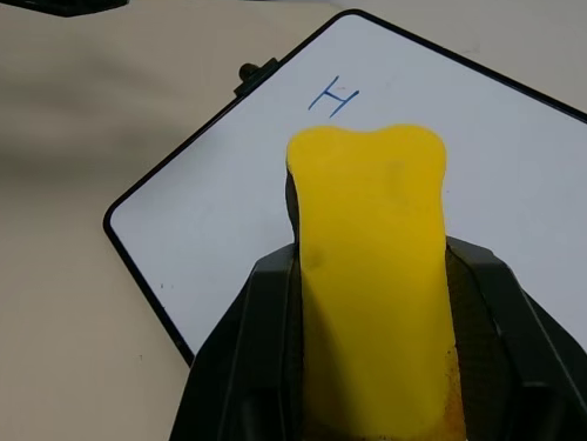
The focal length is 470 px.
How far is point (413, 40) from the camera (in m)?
0.252
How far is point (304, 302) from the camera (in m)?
0.087
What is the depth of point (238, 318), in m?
0.074
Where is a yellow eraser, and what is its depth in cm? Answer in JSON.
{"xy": [380, 359], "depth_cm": 8.4}
